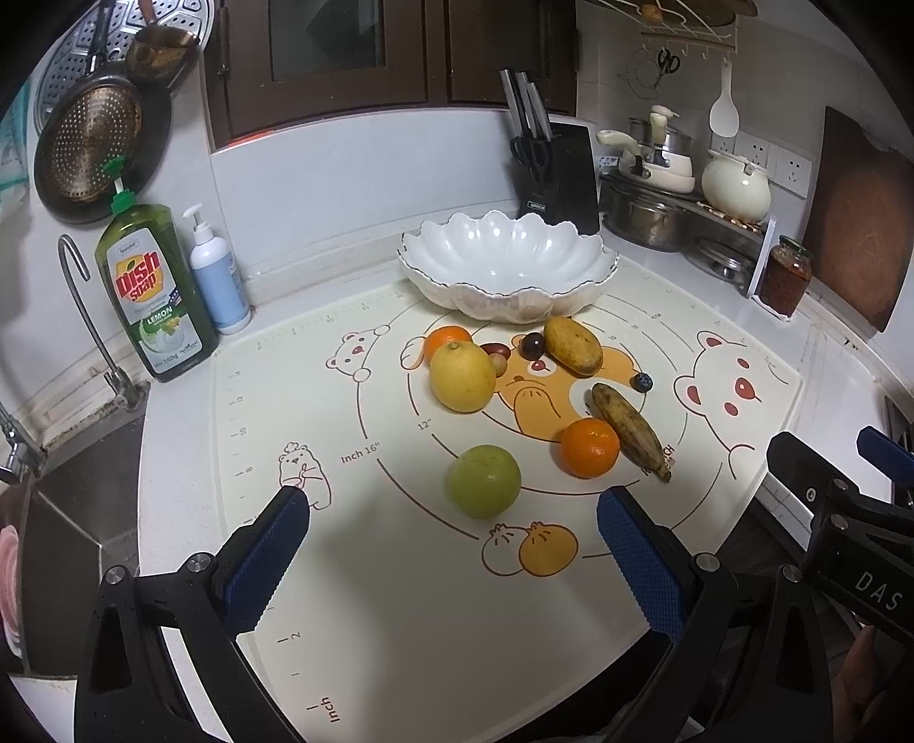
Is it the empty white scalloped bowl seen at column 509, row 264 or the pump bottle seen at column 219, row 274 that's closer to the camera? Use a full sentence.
Of the empty white scalloped bowl seen at column 509, row 264 and the pump bottle seen at column 219, row 274, nearest the camera position is the pump bottle.
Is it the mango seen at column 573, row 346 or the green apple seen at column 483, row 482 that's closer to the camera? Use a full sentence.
Of the mango seen at column 573, row 346 and the green apple seen at column 483, row 482, nearest the camera position is the green apple.
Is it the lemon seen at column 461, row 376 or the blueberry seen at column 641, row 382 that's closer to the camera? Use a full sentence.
Of the lemon seen at column 461, row 376 and the blueberry seen at column 641, row 382, nearest the camera position is the lemon.
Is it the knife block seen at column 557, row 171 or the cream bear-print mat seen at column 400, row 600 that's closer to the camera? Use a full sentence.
Of the knife block seen at column 557, row 171 and the cream bear-print mat seen at column 400, row 600, nearest the camera position is the cream bear-print mat.
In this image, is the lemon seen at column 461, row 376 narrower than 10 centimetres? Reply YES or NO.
YES
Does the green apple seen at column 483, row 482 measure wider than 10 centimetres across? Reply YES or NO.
NO
